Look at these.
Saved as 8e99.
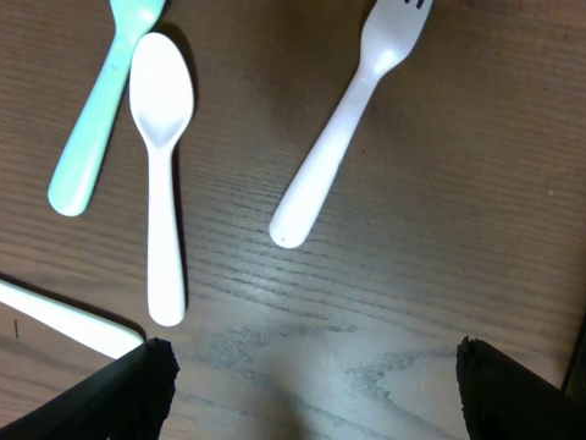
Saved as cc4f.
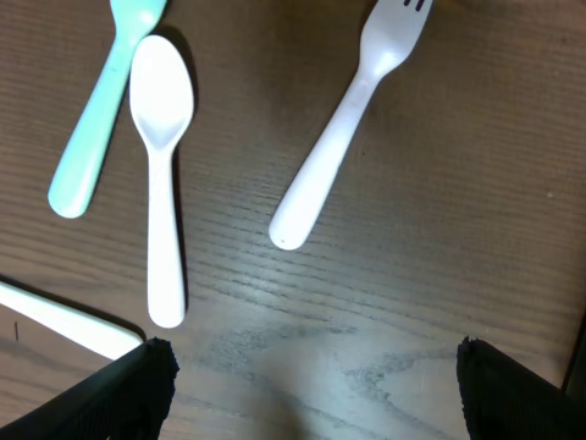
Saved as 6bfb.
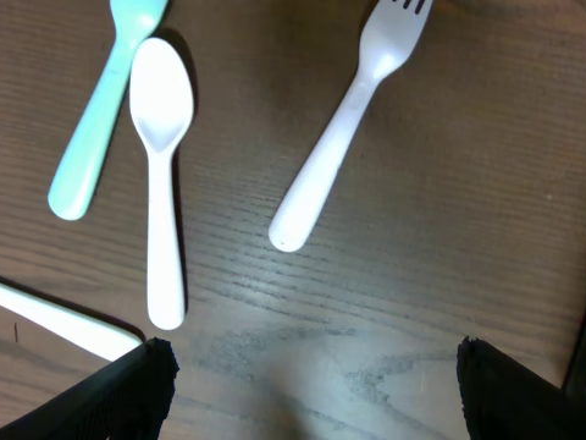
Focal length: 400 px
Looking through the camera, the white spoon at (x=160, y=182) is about 21.7 centimeters away.
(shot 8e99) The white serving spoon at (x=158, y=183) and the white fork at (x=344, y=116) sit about 10.6 centimeters from each other.
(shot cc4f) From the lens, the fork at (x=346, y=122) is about 20.5 centimeters away.
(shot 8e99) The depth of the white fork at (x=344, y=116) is 20.4 centimeters.
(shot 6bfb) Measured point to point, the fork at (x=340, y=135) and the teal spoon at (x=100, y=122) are 12.6 centimeters apart.
